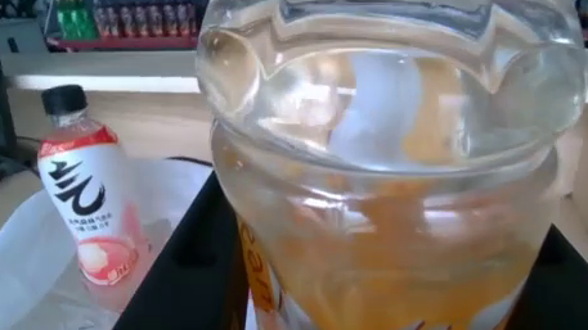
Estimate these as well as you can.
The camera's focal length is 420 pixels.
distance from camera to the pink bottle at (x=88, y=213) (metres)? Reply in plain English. Seen from the camera, the pink bottle at (x=88, y=213) lies at a depth of 0.366 metres.
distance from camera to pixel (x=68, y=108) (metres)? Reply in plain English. Seen from the camera, pixel (x=68, y=108) lies at a depth of 0.348 metres.
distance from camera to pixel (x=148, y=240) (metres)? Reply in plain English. Seen from the camera, pixel (x=148, y=240) lies at a depth of 0.428 metres.
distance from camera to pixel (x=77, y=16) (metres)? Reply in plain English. Seen from the camera, pixel (x=77, y=16) lies at a depth of 1.815 metres.
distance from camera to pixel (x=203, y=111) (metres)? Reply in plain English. Seen from the camera, pixel (x=203, y=111) lies at a depth of 0.632 metres.
